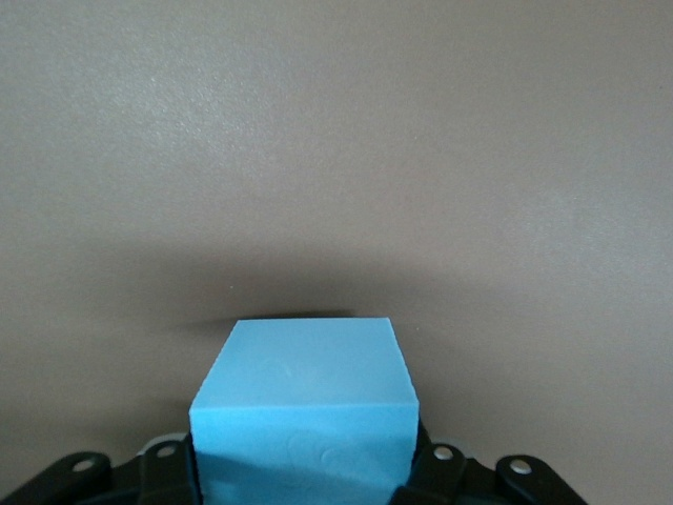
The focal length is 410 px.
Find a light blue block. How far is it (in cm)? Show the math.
Position in the image: (305, 409)
Edges: (190, 411), (417, 411)
Size in pixels = 417 − 190 = 227 px
True size ≈ 6.2 cm
Distance from the camera = focal length × true size / size in pixels = 410 × 6.2 / 227 = 11.2 cm
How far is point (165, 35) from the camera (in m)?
0.144
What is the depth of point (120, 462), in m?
0.170
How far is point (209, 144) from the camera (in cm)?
15.3
